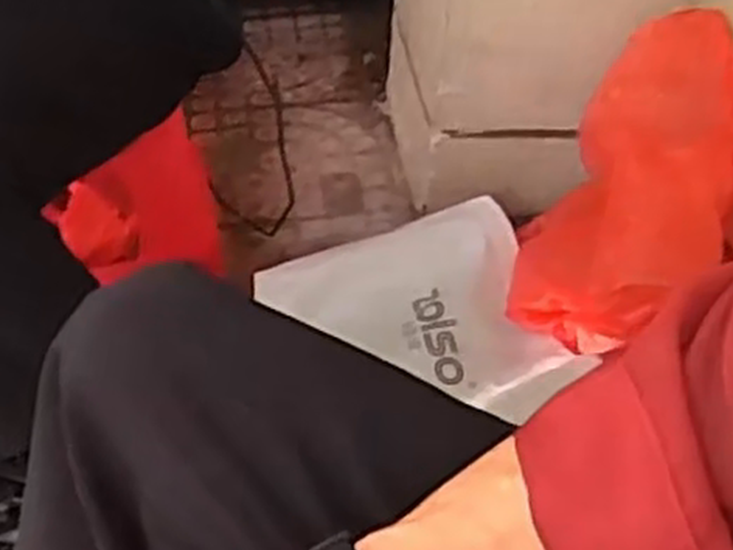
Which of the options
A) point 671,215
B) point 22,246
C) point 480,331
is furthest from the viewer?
point 480,331

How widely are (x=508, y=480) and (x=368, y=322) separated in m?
0.537

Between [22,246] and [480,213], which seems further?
[480,213]

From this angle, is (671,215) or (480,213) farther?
(480,213)

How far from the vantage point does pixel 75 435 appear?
0.472m

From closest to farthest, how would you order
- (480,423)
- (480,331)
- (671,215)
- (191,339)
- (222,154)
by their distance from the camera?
1. (191,339)
2. (480,423)
3. (671,215)
4. (480,331)
5. (222,154)

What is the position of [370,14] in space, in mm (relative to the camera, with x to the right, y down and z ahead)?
(5, -374, 1517)

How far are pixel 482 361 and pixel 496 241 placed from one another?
0.123 metres

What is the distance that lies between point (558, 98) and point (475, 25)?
118mm

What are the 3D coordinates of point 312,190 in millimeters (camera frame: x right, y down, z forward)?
(-63, -99, 1233)

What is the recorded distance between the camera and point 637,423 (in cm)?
38.5

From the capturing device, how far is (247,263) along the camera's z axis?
1.147 meters

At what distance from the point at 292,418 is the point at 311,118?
0.907 m

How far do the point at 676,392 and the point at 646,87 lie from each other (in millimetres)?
586

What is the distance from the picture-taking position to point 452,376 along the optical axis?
0.874 metres

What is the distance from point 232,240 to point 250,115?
0.241 metres

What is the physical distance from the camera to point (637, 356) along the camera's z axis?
1.292 feet

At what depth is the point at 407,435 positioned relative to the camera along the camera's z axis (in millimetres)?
492

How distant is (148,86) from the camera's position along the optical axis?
81.7 cm

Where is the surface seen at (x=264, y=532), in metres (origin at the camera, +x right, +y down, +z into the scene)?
(-0.045, 0.114, 0.463)

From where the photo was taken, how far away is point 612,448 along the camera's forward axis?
387mm

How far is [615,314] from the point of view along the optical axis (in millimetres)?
833

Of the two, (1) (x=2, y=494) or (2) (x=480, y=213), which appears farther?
(2) (x=480, y=213)
